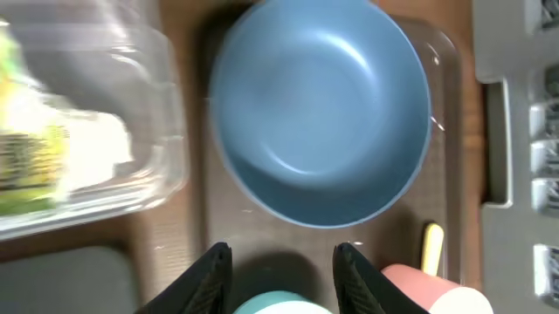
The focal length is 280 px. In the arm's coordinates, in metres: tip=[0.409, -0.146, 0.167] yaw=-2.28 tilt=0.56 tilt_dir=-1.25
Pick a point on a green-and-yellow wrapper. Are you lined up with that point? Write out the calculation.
Green-and-yellow wrapper: pixel (25, 153)
Going straight down, the gripper lands at: (220, 197)
Gap right in the image ~ -0.121 m
Gap up in the image ~ 0.037 m
Image right, in the arm's axes = (cos(yaw), sin(yaw)) = (cos(-2.28), sin(-2.28)) = (-0.651, -0.759)
Image up, in the arm's axes = (-sin(yaw), cos(yaw)) = (0.759, -0.651)
Move = gap right * image right + gap up * image up = -0.121 * (-0.651, -0.759) + 0.037 * (0.759, -0.651) = (0.107, 0.068) m
Goal = tip + move = (0.409, -0.146) + (0.107, 0.068) = (0.516, -0.078) m
Distance to move = sqrt(0.107**2 + 0.068**2) = 0.127 m
Lined up (within 0.02 m)? 0.127 >= 0.02, so no
